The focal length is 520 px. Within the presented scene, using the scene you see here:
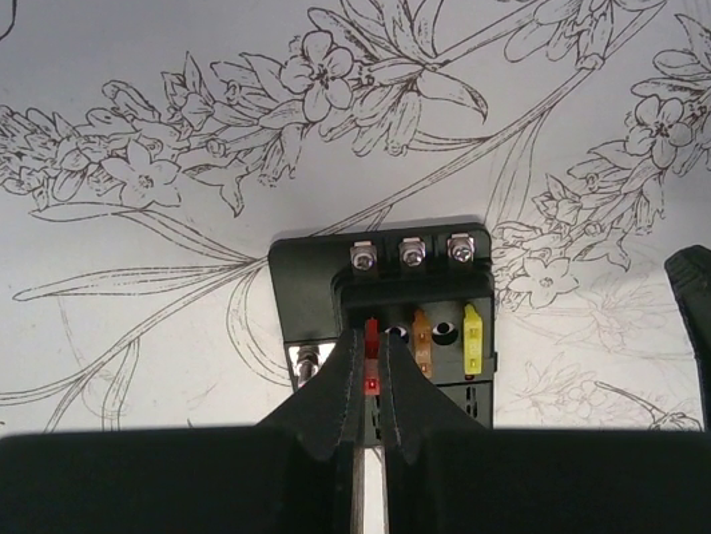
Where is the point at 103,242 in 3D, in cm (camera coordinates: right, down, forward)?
(-8.0, -0.8, 17.1)

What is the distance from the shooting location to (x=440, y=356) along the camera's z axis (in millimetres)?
163

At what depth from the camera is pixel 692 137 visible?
0.153m

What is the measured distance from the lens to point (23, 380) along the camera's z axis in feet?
0.635

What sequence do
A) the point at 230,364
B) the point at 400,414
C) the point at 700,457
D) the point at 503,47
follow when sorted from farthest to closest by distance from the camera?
the point at 230,364 > the point at 503,47 > the point at 400,414 > the point at 700,457

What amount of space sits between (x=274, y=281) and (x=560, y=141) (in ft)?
0.321

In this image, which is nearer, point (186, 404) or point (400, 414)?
point (400, 414)

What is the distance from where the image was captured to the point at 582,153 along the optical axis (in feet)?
0.511

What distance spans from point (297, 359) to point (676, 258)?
0.119 m

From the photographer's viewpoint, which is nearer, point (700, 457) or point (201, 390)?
point (700, 457)

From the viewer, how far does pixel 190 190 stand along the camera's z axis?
0.534 ft

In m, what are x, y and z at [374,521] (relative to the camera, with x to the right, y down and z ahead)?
(0.004, 0.050, 0.101)

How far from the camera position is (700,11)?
139mm

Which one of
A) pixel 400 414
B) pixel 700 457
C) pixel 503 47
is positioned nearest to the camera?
pixel 700 457

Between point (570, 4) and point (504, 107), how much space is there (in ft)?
0.102

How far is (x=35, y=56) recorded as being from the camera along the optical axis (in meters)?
0.148

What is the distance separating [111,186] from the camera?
0.534 feet

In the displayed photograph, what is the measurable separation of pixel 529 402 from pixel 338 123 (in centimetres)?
12.4

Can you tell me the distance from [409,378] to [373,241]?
69mm

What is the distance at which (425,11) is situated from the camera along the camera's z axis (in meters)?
0.141

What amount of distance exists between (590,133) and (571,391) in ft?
0.316

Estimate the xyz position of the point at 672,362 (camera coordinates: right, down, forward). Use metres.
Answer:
(0.118, 0.035, 0.187)

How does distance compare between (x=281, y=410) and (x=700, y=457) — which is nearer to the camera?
(x=700, y=457)
